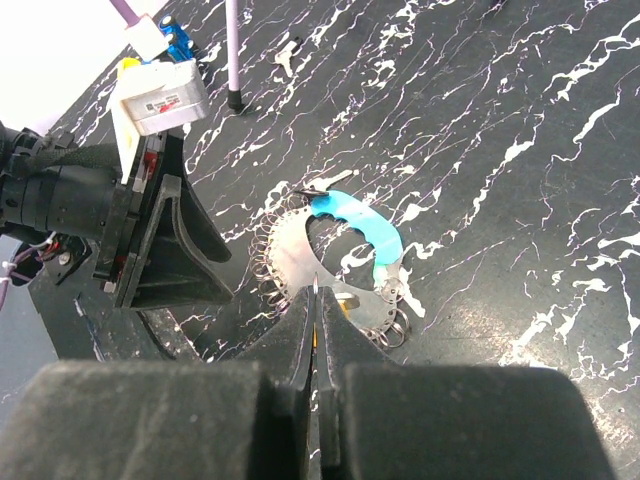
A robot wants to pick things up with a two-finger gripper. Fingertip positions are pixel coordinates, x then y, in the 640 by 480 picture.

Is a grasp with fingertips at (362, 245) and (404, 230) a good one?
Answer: Yes

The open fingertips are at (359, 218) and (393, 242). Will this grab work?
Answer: No

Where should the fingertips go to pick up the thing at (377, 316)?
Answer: [[360, 252], [409, 230]]

